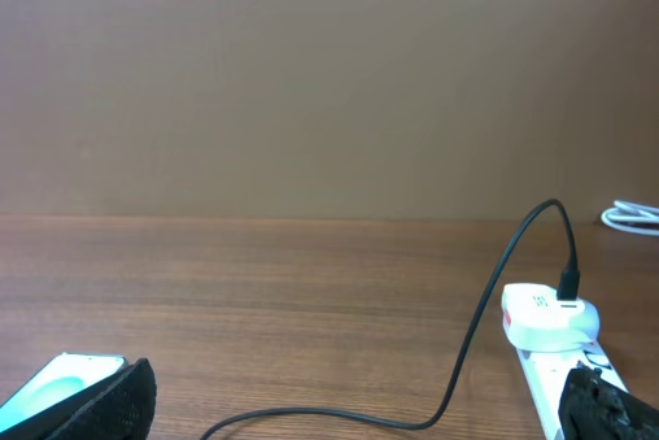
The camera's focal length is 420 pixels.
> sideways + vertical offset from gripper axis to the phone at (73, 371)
left by 0.239m / down by 0.179m
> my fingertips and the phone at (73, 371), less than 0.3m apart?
no
